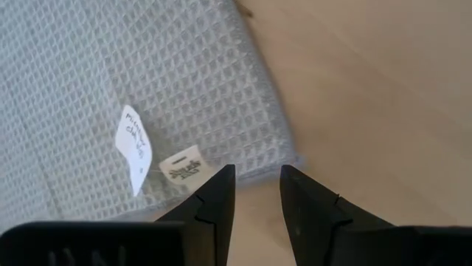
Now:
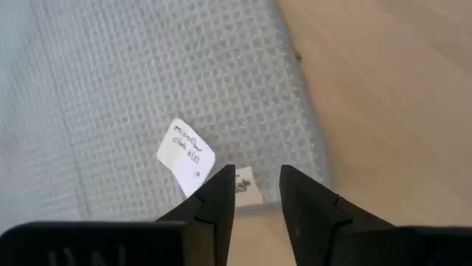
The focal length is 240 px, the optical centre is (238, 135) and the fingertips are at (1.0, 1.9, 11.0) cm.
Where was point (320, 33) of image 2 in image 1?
out of view
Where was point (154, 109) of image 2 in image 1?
[105, 98]
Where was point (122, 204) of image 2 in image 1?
[90, 204]
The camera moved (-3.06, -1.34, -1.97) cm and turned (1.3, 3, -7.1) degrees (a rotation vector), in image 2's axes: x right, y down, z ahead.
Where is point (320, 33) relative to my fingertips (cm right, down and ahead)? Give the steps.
In image 1: out of view, so can't triangulate
Estimated depth ≈ 13.7 cm
Right of the camera = (x - centre x) * depth / focal length = (320 - 238) * 13.7 / 240 = 4.7 cm
Down from the camera = (y - centre y) * depth / focal length = (33 - 135) * 13.7 / 240 = -5.8 cm
From the fingertips = (right, down, depth) - fingertips = (4.7, -5.8, 13.7) - (1.0, 1.9, 11.0) = (3.7, -7.7, 2.7) cm
Between the fingers? no
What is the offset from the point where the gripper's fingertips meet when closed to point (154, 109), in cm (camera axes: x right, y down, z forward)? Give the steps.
In image 1: (105, 98)
Lens distortion: small
With the camera's turn undone = (105, 98) rotated by (-1.3, -3, 7.1) degrees = (94, 85)
Shift in x = 94 - 154 = -60 px
Pixels from centre = 94 - 238 = -144 px
Depth = (focal length * move right - pixels from centre * move ahead) / shift = (240 * (-3.06) - (-144) * (-1.97)) / (-60) = (-734.4 - 283.68) / (-60) = -1018.08 / (-60) = 17.0 cm
Right of the camera = (x - centre x) * depth / focal length = (154 - 238) * 17.0 / 240 = -6.0 cm
Down from the camera = (y - centre y) * depth / focal length = (109 - 135) * 17.0 / 240 = -1.8 cm
From the fingertips = (right, down, depth) - fingertips = (-6.0, -1.8, 17.0) - (1.0, 1.9, 11.0) = (-7.0, -3.7, 6.0) cm
Between the fingers? no
